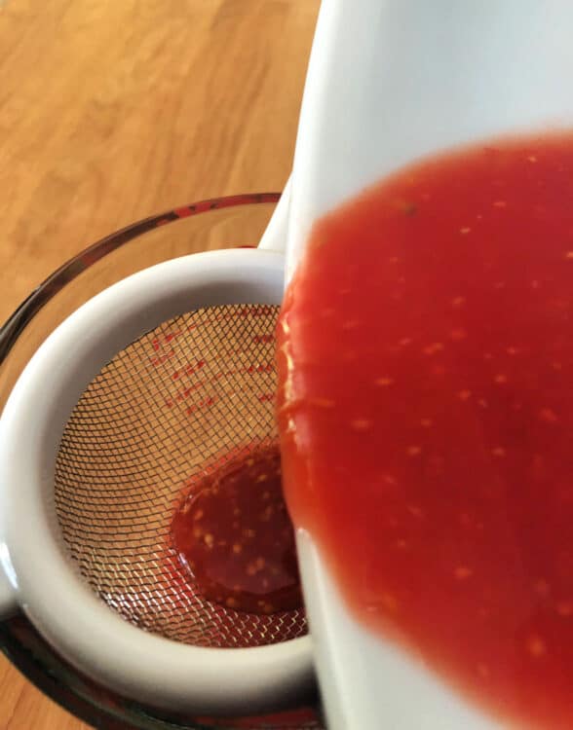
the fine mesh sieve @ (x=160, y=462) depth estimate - 9.3 inches
